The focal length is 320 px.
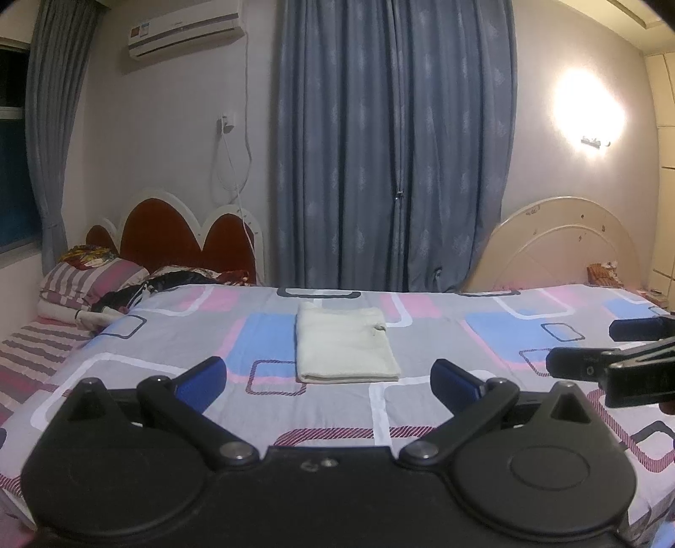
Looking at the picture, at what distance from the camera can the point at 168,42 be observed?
1.262 metres

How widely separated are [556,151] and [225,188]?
2.146 m

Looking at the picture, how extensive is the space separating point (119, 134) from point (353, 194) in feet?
5.503

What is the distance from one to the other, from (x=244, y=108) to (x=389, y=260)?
4.096ft

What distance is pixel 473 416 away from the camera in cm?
7.4

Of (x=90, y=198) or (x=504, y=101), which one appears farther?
(x=90, y=198)

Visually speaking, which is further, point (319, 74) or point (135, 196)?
point (135, 196)

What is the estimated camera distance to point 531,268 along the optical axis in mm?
1749

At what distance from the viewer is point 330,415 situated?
46.0 centimetres

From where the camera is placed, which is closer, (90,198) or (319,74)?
(319,74)

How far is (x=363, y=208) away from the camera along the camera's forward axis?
1.688m

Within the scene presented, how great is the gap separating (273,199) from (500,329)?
142.0 centimetres

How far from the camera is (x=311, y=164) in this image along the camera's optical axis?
1578 millimetres

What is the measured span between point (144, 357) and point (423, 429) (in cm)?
54.5

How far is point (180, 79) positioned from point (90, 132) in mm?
847

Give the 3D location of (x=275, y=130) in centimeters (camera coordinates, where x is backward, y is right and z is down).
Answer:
(-162.6, -31.1, -90.3)

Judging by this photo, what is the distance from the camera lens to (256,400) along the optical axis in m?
0.488

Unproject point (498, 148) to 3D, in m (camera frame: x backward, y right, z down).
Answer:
(-1.480, 0.961, -0.798)

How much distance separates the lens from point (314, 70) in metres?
1.404

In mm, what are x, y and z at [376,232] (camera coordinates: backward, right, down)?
(-1743, 261, -311)

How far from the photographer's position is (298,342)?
2.106 ft
